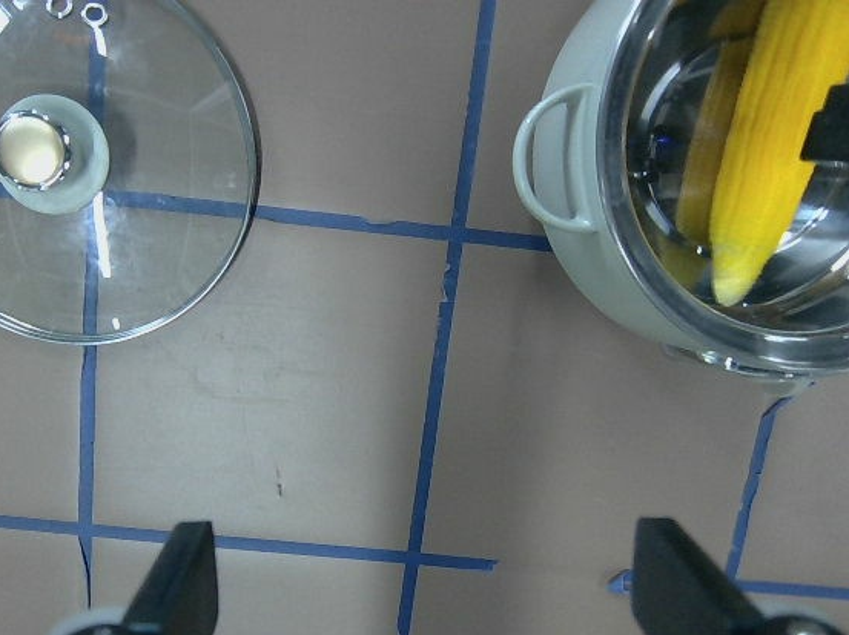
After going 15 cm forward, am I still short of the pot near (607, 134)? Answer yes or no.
yes
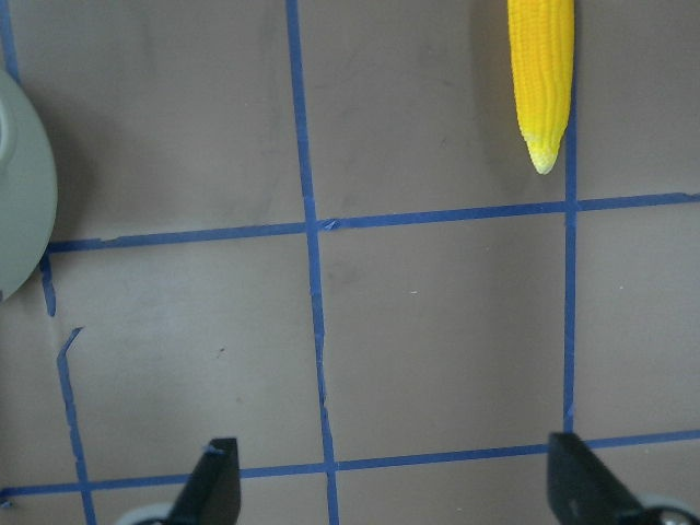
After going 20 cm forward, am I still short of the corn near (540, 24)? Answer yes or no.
yes
